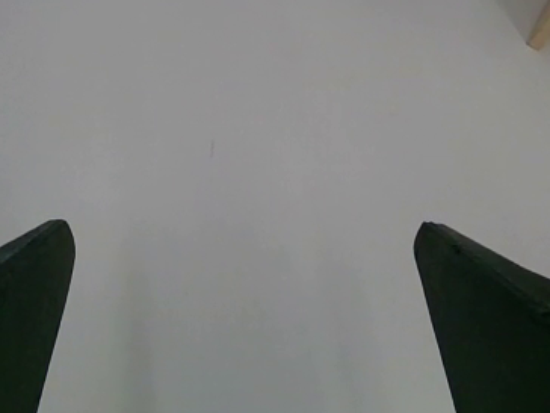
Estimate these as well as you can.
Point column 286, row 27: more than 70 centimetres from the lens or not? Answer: No
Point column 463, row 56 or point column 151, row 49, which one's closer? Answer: Point column 151, row 49
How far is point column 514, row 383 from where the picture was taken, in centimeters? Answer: 9.9 centimetres
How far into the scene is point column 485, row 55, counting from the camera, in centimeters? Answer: 57.7 centimetres
